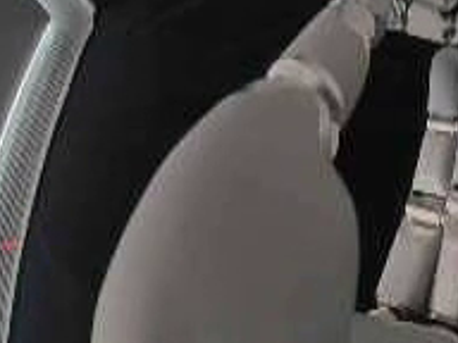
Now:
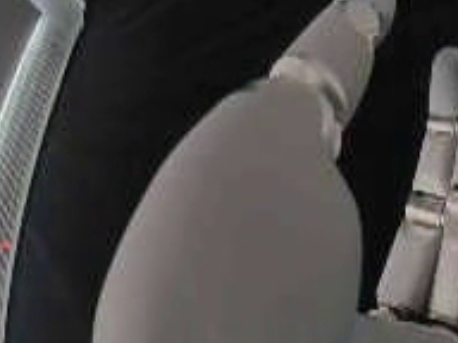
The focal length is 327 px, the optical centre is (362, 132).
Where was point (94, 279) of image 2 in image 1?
[97, 282]
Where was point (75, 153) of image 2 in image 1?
[80, 156]
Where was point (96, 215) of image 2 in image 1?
[100, 218]
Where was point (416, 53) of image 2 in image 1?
[420, 70]
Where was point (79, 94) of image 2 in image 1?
[86, 97]
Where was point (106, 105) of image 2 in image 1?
[112, 110]
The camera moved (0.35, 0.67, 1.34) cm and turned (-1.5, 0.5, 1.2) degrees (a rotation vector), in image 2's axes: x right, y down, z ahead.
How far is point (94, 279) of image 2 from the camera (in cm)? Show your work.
Match in image 1: (97, 282)
Lens distortion: too large to triangulate
Depth by eye ≈ 81.2 cm
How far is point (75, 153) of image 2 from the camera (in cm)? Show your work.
Match in image 1: (80, 156)
Lens distortion: too large to triangulate
Depth by eye ≈ 102.4 cm
